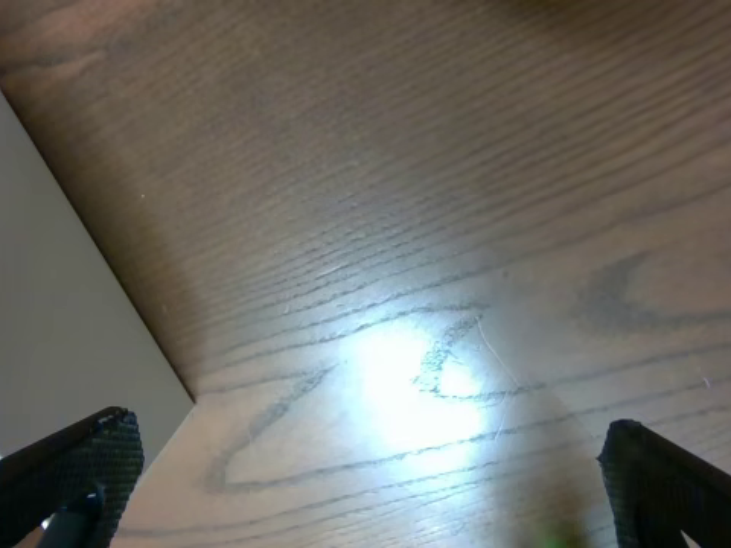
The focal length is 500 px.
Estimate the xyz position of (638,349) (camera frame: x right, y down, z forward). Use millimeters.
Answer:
(133, 37, 239)

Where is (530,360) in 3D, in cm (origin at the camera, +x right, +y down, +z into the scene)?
(8.3, 4.3, 24.6)

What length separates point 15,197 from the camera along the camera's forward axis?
0.699ft

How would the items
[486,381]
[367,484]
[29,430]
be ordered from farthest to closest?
[367,484]
[486,381]
[29,430]

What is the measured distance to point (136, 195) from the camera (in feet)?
0.791

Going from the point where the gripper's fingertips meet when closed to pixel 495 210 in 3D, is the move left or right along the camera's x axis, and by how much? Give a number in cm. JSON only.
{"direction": "right", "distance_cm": 5.9}

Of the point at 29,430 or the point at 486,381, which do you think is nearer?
the point at 29,430

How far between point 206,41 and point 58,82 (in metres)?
0.075

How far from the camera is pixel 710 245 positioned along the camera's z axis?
0.219 metres

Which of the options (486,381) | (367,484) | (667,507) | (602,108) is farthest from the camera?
(367,484)

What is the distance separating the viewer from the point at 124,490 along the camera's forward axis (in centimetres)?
9.3

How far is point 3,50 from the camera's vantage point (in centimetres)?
22.5

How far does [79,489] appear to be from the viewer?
79mm

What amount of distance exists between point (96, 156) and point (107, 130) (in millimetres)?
14

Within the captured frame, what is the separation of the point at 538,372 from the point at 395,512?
0.119 m

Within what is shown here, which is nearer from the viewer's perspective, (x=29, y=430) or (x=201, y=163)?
(x=29, y=430)

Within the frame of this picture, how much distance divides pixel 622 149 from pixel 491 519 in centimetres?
20.9

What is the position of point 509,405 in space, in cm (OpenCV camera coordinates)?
(7.5, 6.8, 25.6)

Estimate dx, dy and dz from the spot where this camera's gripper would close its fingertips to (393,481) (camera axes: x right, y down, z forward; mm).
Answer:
(16, 83, 184)

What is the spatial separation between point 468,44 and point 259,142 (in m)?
0.100

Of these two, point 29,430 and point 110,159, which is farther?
point 110,159

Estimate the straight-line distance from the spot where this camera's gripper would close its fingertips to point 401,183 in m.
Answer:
0.152

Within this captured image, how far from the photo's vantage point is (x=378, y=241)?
9.26 inches

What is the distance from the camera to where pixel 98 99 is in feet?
0.748

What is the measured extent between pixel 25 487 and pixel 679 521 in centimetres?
9.5

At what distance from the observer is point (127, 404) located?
0.224 m

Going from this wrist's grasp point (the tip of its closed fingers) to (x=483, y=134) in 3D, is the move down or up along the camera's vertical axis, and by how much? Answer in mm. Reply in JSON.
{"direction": "up", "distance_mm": 95}
